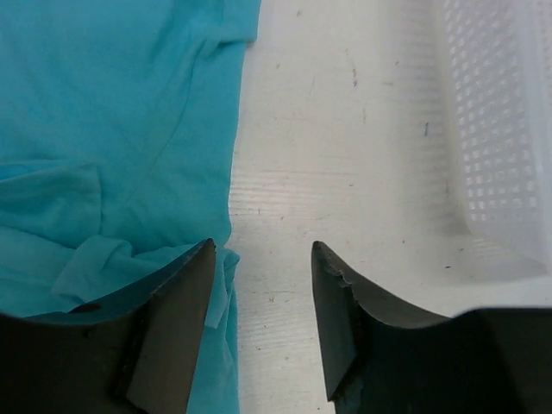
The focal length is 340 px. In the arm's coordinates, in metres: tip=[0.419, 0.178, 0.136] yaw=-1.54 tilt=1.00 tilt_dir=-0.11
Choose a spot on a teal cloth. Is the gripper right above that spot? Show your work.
Teal cloth: pixel (119, 90)
Spot straight below the gripper: (235, 247)
Offset right in the image: about -0.086 m
Offset up in the image: about 0.108 m
Image right, in the arm's axes = (cos(yaw), sin(yaw)) = (cos(-1.54), sin(-1.54)) = (0.031, -1.000)
Image up, in the arm's axes = (-sin(yaw), cos(yaw)) = (1.000, 0.031)
Move = offset right * image right + offset up * image up = -0.086 * (0.031, -1.000) + 0.108 * (1.000, 0.031) = (0.105, 0.089) m
Target = tip + move = (0.419, 0.178) + (0.105, 0.089) = (0.524, 0.267) m
Distance to move = sqrt(0.105^2 + 0.089^2) = 0.138 m
Lined up (within 0.02 m)? 0.138 >= 0.02, so no
